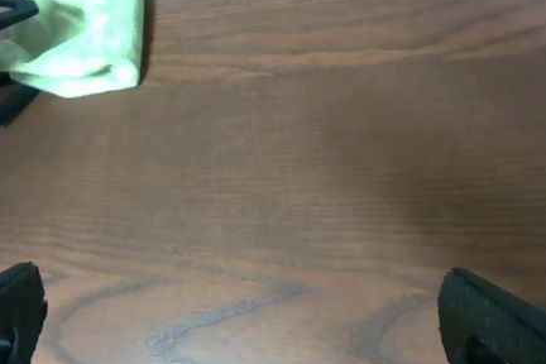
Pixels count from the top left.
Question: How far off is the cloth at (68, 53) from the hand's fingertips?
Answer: 0.348 m

